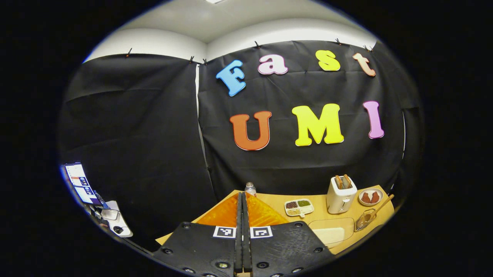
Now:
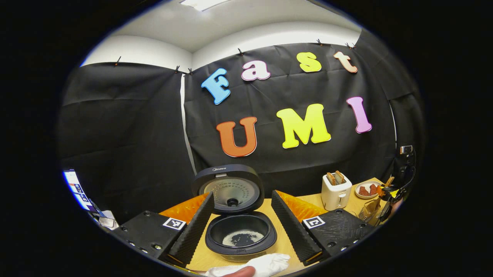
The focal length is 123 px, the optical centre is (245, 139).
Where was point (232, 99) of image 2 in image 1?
[247, 91]
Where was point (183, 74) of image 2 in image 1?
[198, 64]
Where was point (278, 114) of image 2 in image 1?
[293, 111]
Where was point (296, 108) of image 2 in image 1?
[312, 106]
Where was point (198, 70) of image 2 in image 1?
[213, 61]
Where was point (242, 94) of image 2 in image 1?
[258, 87]
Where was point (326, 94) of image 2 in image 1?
[343, 95]
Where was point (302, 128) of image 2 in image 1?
[316, 127]
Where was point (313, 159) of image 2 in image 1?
[324, 160]
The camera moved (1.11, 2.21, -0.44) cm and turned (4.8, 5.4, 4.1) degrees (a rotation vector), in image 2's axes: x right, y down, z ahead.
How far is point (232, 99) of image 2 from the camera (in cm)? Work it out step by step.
In image 1: (247, 91)
Lens distortion: too large to triangulate
Estimated depth ≈ 89.7 cm
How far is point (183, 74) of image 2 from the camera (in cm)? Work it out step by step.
In image 1: (198, 64)
Lens distortion: too large to triangulate
Estimated depth ≈ 97.5 cm
